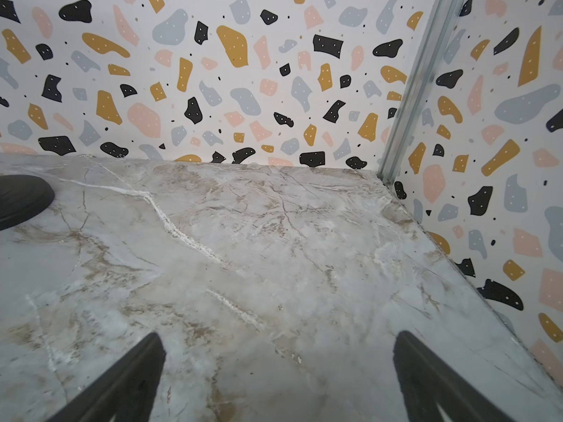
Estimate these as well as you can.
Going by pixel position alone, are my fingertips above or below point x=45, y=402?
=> above
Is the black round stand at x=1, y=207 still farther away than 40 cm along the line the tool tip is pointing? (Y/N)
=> N
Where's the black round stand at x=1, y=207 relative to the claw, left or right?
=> left
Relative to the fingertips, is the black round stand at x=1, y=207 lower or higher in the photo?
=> higher
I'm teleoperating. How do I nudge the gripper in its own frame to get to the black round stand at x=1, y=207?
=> left 32.7 cm, then down 3.7 cm, then forward 19.4 cm
